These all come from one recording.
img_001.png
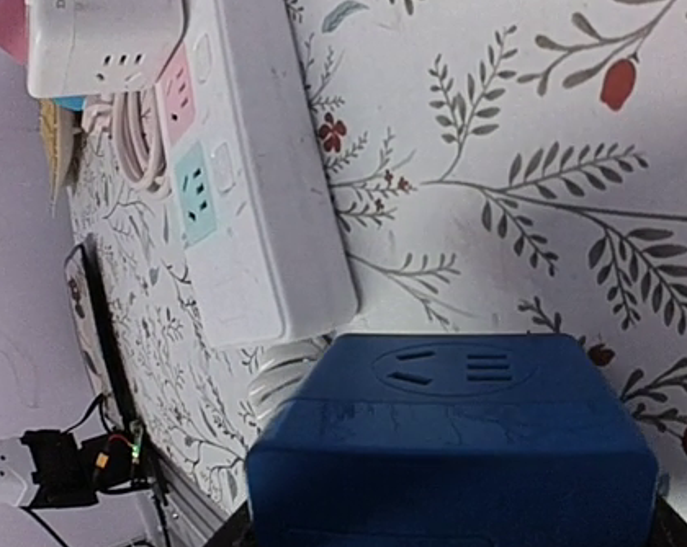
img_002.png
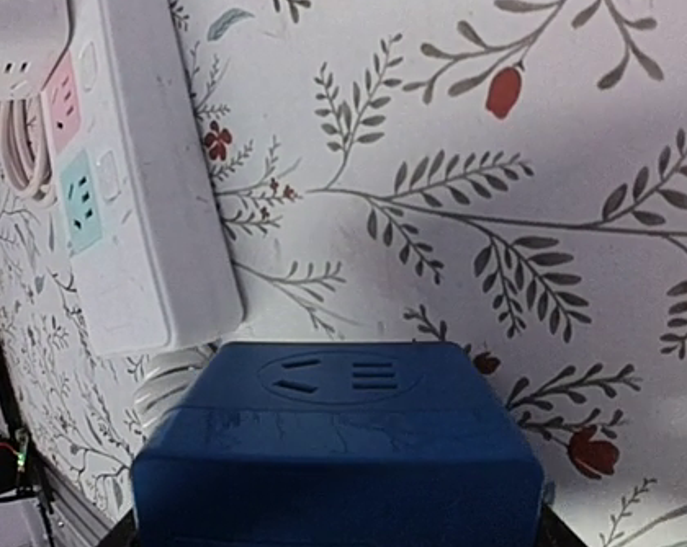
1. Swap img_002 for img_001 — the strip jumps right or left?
Right.
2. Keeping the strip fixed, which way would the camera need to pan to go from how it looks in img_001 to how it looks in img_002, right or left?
Right.
